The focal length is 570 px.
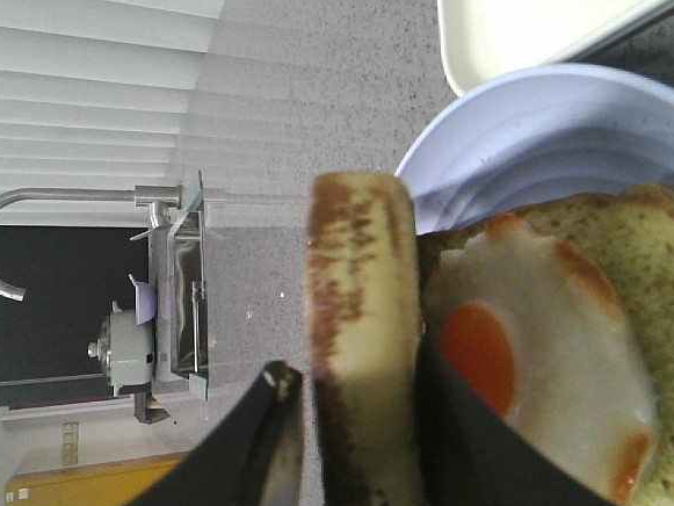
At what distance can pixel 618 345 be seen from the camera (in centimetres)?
14.2

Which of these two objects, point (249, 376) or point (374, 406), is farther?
point (249, 376)

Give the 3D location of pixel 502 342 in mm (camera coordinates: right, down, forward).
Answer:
(51, 28, 177)

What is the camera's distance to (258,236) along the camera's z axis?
1.911 feet

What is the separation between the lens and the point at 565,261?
6.26 inches

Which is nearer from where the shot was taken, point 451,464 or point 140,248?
point 451,464

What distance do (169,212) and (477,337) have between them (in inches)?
43.81

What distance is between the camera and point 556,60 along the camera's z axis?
18.8cm

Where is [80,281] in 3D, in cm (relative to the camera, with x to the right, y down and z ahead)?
(-86.0, 9.5, 194.0)

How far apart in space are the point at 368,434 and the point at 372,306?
0.024m

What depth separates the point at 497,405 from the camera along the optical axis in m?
0.178

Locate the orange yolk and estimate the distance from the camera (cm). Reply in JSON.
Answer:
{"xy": [477, 356], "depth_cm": 18.5}

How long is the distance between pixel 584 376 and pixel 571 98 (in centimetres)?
7.8

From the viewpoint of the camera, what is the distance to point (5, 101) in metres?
1.021

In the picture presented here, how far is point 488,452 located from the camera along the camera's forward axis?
88 mm

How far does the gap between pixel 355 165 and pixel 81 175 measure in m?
1.260

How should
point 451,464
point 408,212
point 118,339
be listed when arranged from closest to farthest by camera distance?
point 451,464, point 408,212, point 118,339

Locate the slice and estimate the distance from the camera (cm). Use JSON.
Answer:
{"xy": [364, 330], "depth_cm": 11.0}

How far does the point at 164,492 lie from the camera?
0.079m
